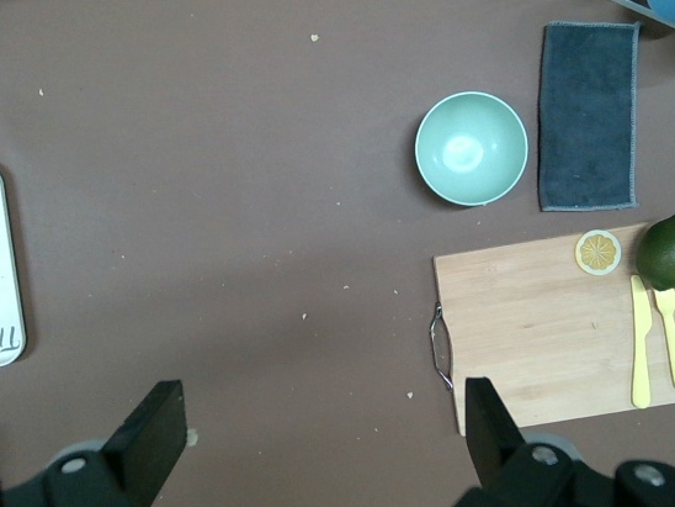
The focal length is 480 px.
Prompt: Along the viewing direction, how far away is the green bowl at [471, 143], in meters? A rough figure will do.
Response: Around 0.60 meters

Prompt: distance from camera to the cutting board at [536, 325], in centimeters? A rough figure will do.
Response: Around 61 centimeters

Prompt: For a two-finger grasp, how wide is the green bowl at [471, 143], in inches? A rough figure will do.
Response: Around 5 inches

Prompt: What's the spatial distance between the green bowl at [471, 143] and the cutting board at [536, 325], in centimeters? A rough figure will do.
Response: Around 25 centimeters

